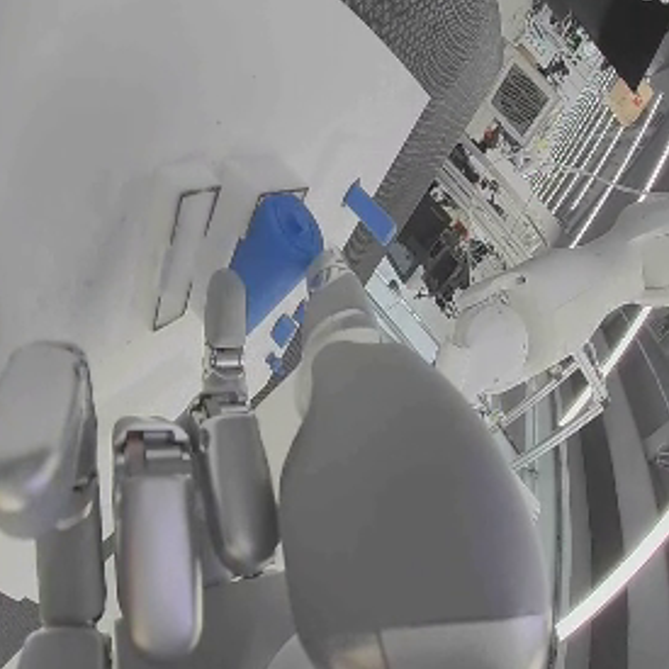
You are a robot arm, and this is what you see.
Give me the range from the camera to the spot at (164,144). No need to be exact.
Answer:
3 inches
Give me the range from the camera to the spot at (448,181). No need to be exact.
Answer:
47 inches
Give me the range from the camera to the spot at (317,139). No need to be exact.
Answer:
7 inches
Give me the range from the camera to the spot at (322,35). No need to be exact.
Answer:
5 inches
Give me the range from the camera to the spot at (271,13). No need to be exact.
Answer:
4 inches
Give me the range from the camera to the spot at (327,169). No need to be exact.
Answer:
8 inches
